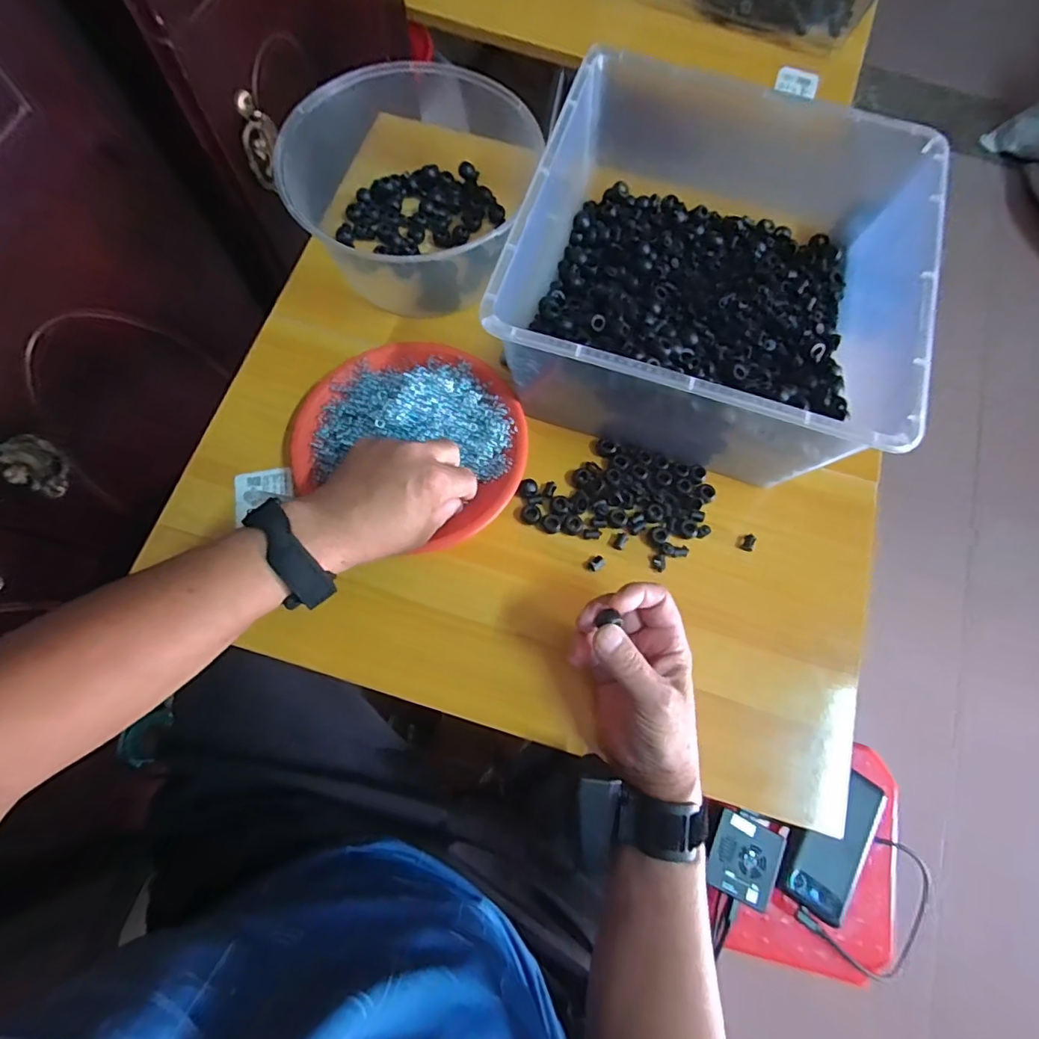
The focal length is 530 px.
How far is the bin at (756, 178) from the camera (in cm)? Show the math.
Endpoints: (485, 290), (928, 401)
Actual span ≈ 40.0 cm
Span in the image = √((928 − 485)² + (401 − 290)²) = 457 px
Depth = focal length × actual span ÷ span in the image = 530 × 40.0 ÷ 457 = 46.4 cm
